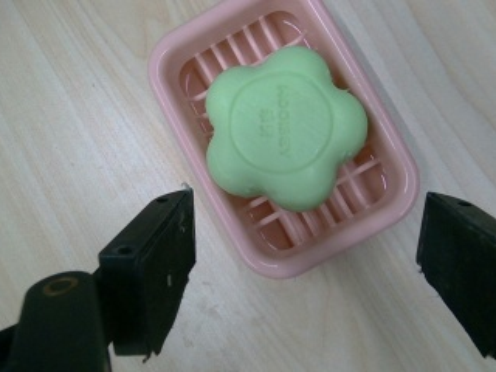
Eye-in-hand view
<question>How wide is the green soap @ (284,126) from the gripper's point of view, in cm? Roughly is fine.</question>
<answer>approx. 6 cm</answer>
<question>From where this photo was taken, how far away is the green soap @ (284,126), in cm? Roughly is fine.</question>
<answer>approx. 13 cm</answer>
